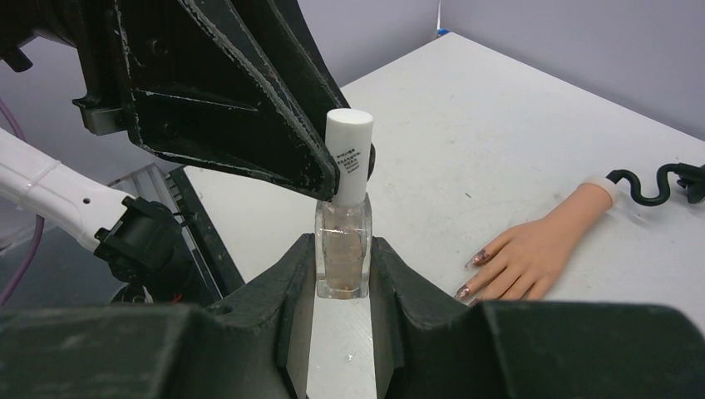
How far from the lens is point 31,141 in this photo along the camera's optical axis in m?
0.56

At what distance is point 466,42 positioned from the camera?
849 mm

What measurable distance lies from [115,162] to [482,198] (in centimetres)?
64.9

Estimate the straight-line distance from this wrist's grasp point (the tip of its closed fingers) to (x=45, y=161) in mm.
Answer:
402

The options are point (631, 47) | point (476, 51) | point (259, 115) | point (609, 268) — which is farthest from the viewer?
point (476, 51)

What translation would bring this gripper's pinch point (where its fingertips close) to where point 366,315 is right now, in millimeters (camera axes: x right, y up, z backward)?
(24, -129, -305)

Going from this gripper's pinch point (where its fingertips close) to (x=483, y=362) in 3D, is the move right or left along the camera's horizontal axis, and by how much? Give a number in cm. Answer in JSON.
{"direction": "right", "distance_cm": 1.6}

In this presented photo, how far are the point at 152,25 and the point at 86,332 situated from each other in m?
0.12

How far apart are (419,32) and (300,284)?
3.093 feet

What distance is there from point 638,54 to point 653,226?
304mm

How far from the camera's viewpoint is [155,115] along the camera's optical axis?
5.16 inches

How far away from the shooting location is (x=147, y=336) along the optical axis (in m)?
0.03

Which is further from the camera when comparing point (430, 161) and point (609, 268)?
point (430, 161)

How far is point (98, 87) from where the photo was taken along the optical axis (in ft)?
0.43

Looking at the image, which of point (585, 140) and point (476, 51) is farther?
point (476, 51)

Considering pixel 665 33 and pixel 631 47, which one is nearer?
pixel 665 33

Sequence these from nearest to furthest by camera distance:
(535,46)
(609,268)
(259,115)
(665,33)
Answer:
(259,115) → (609,268) → (665,33) → (535,46)

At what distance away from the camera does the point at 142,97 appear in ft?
0.41

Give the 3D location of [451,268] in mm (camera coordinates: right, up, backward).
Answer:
(136, -93, -480)

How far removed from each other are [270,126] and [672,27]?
0.70 metres

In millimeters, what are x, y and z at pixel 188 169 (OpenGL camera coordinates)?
(-309, 57, -688)

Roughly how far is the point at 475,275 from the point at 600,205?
0.18 metres

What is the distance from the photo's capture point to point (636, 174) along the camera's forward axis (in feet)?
1.77

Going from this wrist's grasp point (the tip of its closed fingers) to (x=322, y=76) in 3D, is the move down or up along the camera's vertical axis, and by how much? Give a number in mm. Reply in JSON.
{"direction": "up", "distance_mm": 62}

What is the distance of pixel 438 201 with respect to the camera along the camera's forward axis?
1.828 feet

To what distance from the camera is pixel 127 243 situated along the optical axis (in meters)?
0.40

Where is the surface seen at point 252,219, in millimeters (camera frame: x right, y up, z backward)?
(-158, -32, -585)
